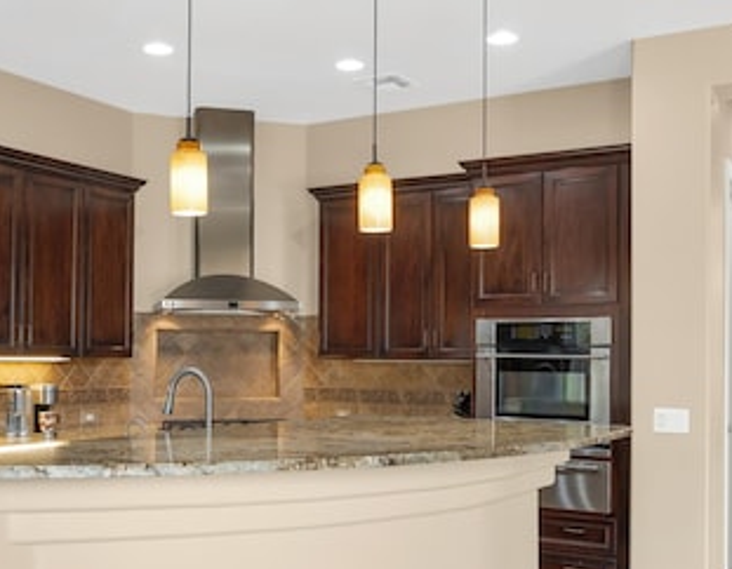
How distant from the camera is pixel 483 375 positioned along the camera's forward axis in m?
5.58

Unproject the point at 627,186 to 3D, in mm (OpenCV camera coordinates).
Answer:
(1408, -519, 5256)

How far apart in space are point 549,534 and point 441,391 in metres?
1.36

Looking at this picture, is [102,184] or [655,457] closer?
[655,457]

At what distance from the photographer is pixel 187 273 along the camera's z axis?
627 cm

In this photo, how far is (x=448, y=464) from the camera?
3.10 metres

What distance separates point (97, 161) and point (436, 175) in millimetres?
2185

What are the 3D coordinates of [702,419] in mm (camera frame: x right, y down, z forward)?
(1659, 680, 4723)

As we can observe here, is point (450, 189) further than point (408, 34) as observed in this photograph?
Yes

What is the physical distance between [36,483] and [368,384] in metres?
4.18

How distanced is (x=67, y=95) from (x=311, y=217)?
1822mm

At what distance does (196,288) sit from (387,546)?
3244 millimetres

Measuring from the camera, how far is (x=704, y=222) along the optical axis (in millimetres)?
4826

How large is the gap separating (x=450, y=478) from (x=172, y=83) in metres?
3.46

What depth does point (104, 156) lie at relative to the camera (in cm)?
604

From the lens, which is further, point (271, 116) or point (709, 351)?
point (271, 116)

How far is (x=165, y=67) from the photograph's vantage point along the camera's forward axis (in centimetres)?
535

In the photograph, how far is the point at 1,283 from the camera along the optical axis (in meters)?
4.97

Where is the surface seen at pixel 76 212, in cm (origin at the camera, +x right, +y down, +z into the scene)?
(-174, -43, 554)

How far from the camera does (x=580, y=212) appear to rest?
211 inches

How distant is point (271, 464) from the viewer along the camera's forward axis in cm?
238
